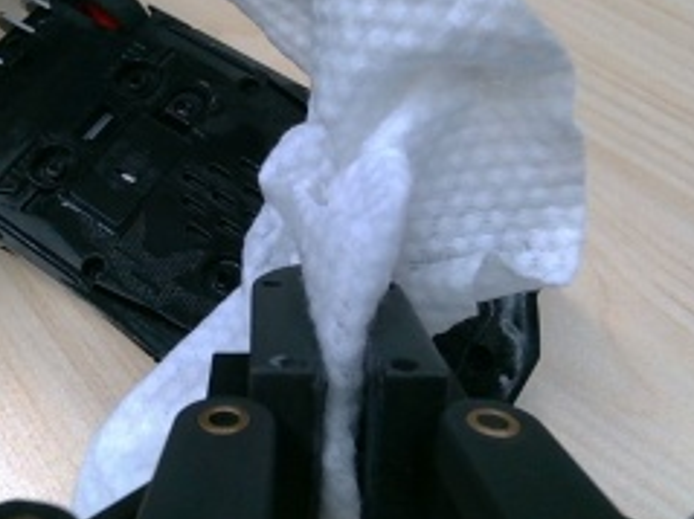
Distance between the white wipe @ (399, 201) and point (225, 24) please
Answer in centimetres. 15.1 centimetres.
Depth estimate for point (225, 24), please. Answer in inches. 8.3 inches.
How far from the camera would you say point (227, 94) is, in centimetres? 14.0 centimetres.
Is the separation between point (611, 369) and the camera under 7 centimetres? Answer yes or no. No.
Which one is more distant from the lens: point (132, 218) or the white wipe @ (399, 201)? Point (132, 218).
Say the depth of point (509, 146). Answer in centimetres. 9.9 centimetres.
